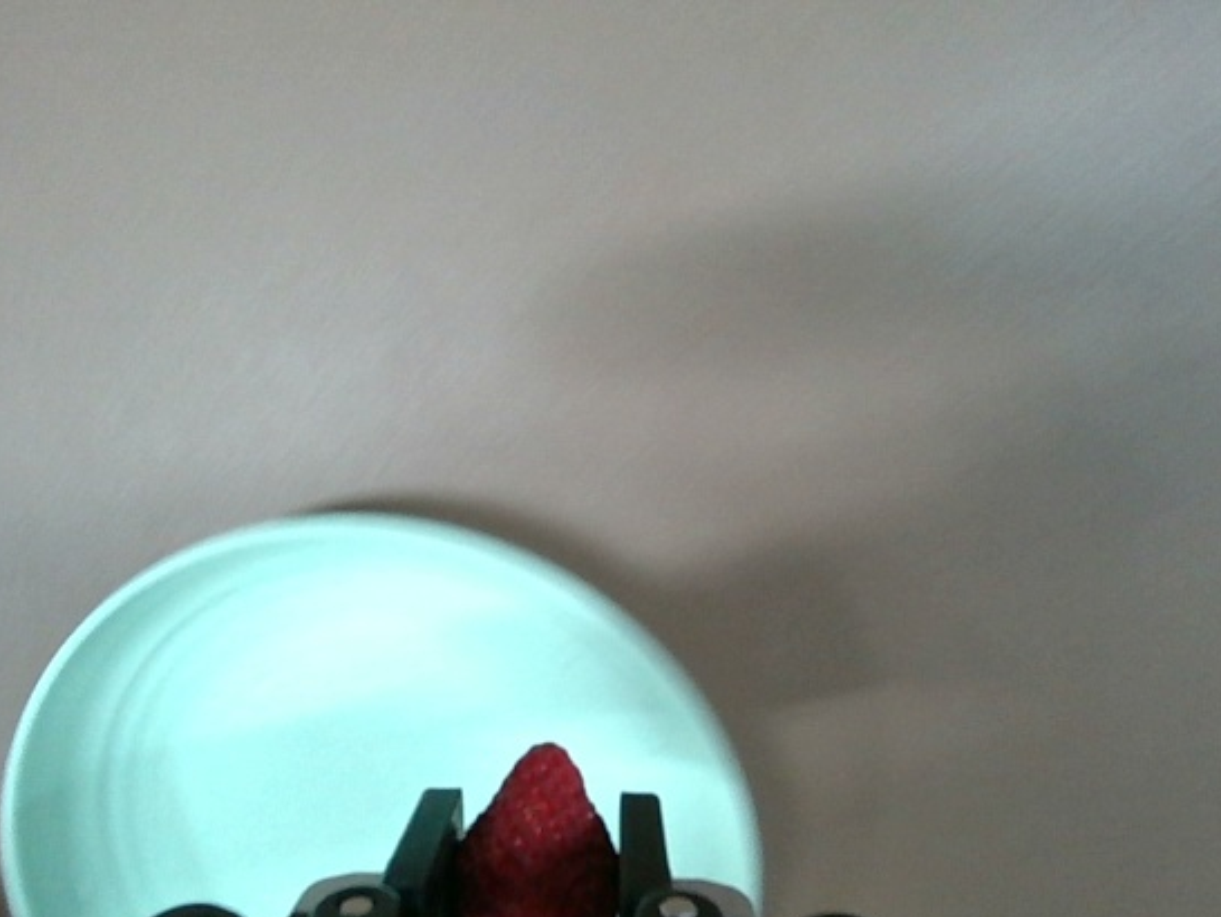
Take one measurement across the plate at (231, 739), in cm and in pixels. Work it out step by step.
Actual size ≈ 17.6 cm
Edge pixels: (10, 761), (698, 694)
Size in the image = √((698 - 10)² + (761 - 694)²) = 691 px
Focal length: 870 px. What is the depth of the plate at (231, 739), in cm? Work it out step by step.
Depth = focal length × actual size / size in the image = 870 × 17.6 / 691 = 22.2 cm
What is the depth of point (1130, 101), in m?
0.197
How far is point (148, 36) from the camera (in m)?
0.203
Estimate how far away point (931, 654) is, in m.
0.230
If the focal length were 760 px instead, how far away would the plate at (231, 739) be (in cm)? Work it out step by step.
Depth = focal length × actual size / size in the image = 760 × 17.6 / 691 = 19.4 cm
